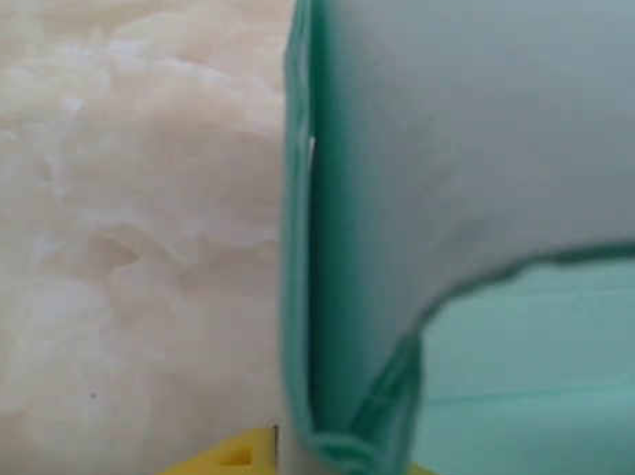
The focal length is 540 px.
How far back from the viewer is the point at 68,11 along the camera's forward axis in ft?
0.614

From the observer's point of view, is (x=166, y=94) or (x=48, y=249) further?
(x=166, y=94)

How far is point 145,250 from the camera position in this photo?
0.142m

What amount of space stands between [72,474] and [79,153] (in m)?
0.089

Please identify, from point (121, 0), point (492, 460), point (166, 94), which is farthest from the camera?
point (121, 0)

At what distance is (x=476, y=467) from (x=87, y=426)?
8.9 centimetres

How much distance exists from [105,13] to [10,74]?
1.63 inches

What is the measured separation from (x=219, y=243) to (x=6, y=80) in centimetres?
8.8

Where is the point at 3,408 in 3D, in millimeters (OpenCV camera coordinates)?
(-70, 38, 115)

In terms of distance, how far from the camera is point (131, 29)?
0.187 meters

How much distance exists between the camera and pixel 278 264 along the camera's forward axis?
0.481 ft

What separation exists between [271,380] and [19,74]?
125mm

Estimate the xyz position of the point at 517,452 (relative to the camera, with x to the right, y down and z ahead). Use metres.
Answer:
(0.048, 0.051, 0.127)

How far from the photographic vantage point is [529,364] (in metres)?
0.129

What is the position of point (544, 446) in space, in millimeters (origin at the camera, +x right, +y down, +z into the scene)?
(55, 50, 128)

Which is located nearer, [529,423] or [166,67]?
[529,423]

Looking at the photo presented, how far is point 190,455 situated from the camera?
11.6 cm

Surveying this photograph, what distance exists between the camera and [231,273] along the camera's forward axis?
0.143 metres

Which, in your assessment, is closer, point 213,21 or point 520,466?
point 520,466

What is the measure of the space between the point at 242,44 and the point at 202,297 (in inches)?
3.91

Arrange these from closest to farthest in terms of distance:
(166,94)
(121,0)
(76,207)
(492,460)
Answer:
(492,460) → (76,207) → (166,94) → (121,0)

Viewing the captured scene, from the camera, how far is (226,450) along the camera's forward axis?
81 millimetres

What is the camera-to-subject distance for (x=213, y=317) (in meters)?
0.135
